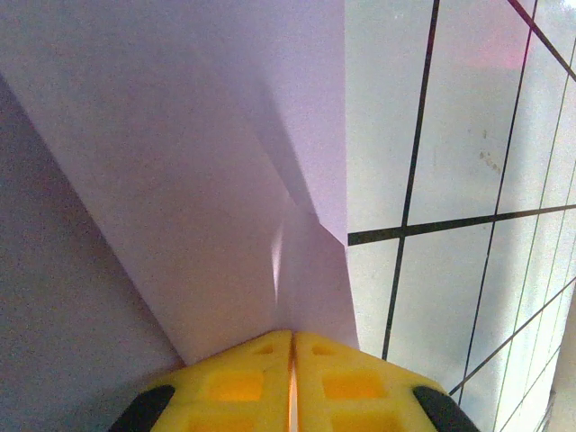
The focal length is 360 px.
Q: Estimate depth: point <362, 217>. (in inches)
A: 4.3 inches
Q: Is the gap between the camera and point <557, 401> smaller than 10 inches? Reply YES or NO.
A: NO
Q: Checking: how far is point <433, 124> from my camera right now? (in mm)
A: 129 millimeters
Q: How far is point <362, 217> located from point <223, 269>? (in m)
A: 0.050 meters
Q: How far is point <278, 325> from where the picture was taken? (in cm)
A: 9.3 centimeters
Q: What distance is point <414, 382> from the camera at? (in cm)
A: 6.5 centimeters
